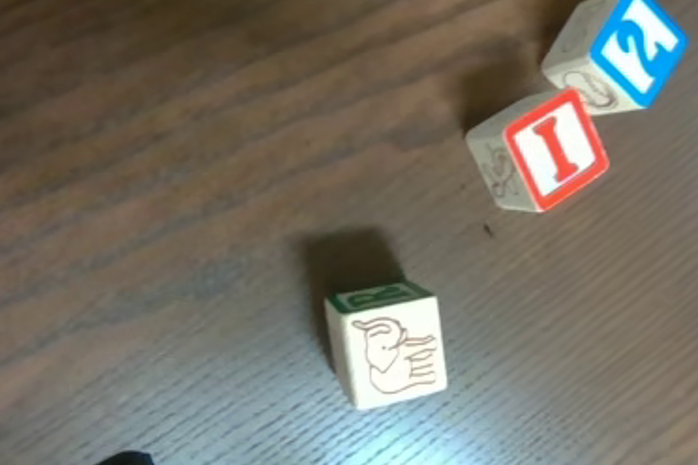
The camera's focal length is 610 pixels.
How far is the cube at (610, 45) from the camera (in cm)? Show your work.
Real size ~ 4.0 cm
Opposite edges: (571, 15), (664, 86)
Apparent size = sqrt((664 - 571)**2 + (86 - 15)**2) = 117 px
Distance from the camera = focal length * real size / apparent size = 610 * 4.0 / 117 = 20.9 cm
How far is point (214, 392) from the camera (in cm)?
19.5
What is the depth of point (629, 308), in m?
0.248
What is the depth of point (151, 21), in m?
0.173
